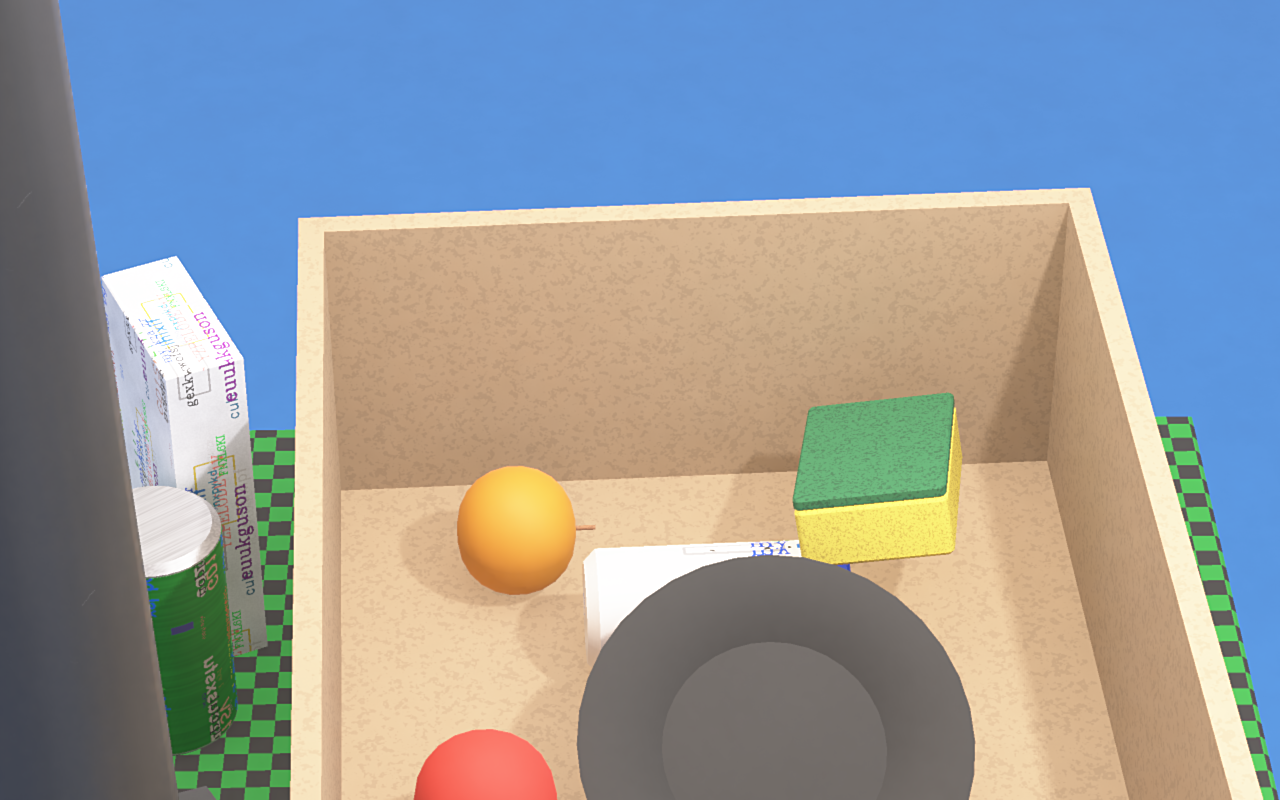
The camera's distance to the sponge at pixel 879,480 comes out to 1.78m.
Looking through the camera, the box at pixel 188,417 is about 1.74m away.
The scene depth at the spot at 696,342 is 1.89m.
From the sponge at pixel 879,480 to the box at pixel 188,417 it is 0.33m.
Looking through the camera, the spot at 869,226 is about 1.86m away.
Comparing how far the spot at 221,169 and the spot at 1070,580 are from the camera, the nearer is the spot at 1070,580.
